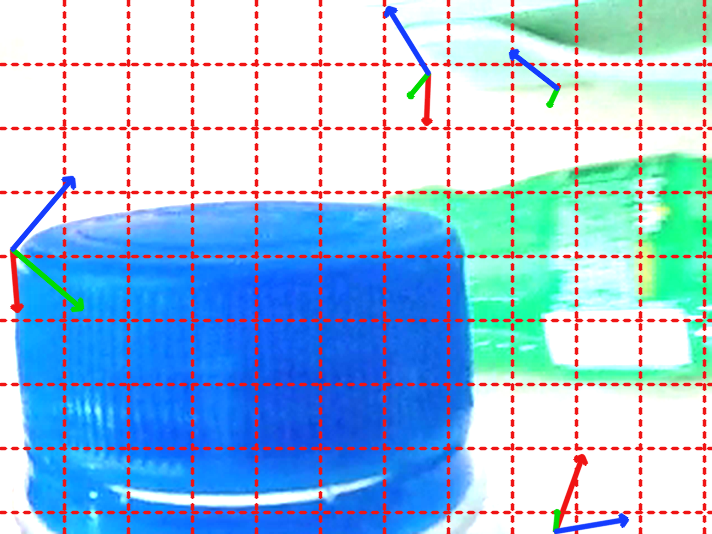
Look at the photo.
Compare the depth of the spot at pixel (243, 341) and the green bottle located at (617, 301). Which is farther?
green bottle located at (617, 301)
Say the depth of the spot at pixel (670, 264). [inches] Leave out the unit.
8.6
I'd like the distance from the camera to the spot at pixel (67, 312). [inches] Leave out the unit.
2.7
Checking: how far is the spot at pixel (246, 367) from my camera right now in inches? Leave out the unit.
2.6
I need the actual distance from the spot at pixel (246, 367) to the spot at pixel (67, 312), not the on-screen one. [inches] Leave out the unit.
0.6
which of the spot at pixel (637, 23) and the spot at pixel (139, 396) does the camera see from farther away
spot at pixel (637, 23)
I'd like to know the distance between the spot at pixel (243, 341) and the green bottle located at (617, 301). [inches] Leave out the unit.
6.8
